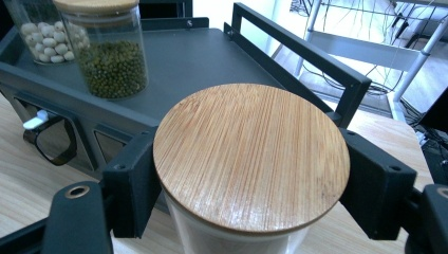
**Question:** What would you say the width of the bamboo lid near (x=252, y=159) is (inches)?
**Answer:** 2.4 in

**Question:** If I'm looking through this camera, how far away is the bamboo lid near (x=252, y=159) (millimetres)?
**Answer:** 72 mm

